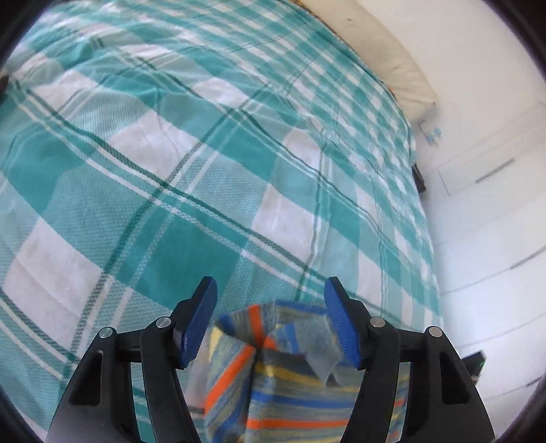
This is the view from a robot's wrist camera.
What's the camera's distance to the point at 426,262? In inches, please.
21.7 in
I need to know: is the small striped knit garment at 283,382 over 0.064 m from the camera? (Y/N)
Y
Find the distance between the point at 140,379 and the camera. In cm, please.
10.1 cm
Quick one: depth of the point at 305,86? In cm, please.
55.4 cm
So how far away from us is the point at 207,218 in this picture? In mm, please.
182 mm
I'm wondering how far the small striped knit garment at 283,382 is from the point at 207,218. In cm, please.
15.9 cm
